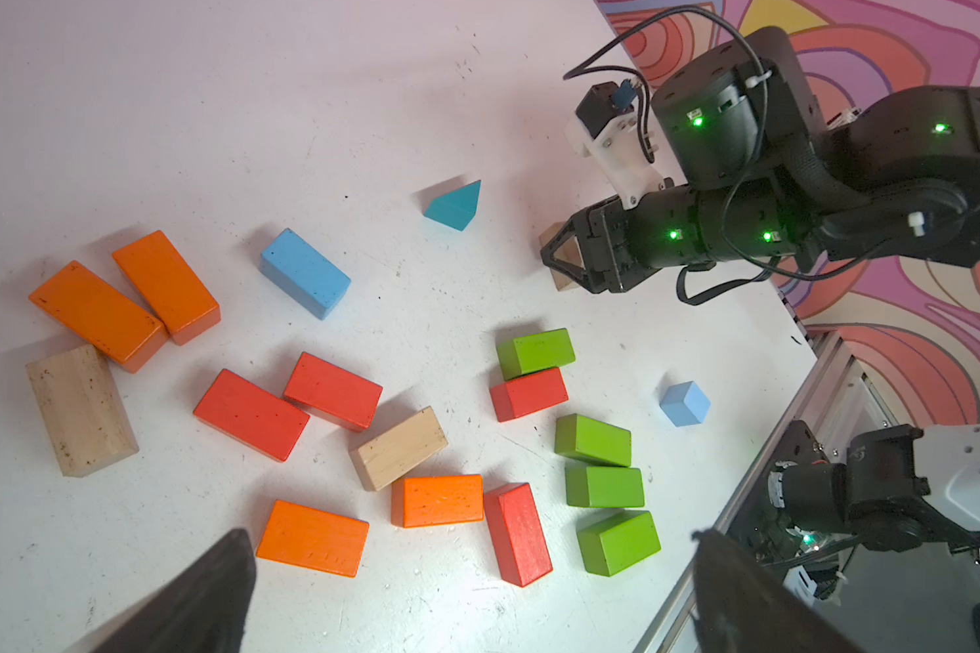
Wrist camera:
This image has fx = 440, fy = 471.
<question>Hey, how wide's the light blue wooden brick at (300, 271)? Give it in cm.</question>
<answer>approximately 3.6cm</answer>
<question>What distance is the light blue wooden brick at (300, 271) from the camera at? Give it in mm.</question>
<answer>approximately 315mm</answer>
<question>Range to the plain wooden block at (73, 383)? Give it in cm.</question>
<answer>approximately 23.4cm</answer>
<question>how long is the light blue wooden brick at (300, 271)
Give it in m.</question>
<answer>approximately 0.060m</answer>
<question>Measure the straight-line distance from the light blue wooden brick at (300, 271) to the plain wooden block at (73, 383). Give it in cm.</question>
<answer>approximately 13.7cm</answer>
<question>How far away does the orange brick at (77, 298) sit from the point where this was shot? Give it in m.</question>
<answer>approximately 0.248m</answer>
